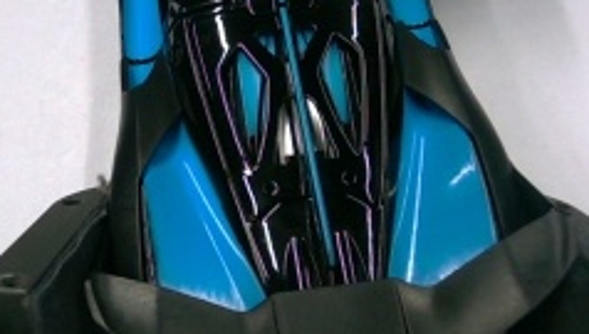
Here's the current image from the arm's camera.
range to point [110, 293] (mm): 68
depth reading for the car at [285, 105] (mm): 83
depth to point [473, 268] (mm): 72
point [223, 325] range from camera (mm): 65
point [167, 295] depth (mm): 67
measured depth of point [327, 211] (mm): 78
